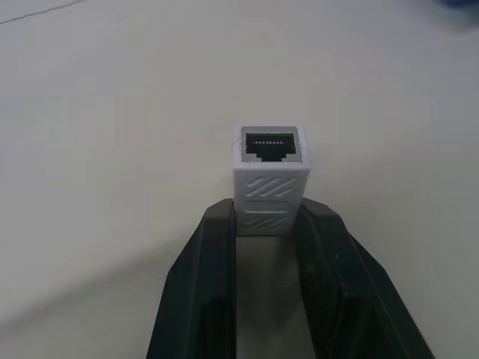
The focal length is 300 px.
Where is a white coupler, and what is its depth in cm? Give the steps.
Position in the image: (271, 174)
Edges: (233, 180), (307, 180)
Size in pixels = 307 − 233 = 74 px
Physical size ≈ 1.9 cm
Depth = focal length × physical size / size in pixels = 300 × 1.9 / 74 = 7.7 cm
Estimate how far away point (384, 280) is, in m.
0.063
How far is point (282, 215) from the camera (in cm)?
8.9
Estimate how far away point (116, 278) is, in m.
0.098
